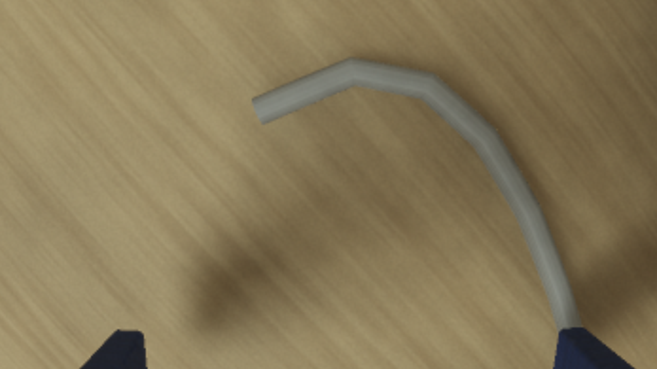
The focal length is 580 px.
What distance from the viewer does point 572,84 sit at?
0.417ft

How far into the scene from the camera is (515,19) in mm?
125

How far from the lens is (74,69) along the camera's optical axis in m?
0.130

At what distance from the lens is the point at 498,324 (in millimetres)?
136

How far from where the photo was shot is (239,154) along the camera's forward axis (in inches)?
5.18

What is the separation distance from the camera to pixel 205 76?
0.129 meters

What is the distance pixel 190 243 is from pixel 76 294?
3.5cm

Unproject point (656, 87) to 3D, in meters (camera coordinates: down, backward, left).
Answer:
(-0.024, -0.126, -0.080)

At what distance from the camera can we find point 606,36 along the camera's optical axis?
0.125 meters

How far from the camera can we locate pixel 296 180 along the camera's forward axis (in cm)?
13.2

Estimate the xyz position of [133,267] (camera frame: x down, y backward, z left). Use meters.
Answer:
(0.020, -0.136, 0.048)

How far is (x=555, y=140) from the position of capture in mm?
129

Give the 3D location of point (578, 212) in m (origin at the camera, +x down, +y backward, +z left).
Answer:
(0.006, -0.131, -0.060)
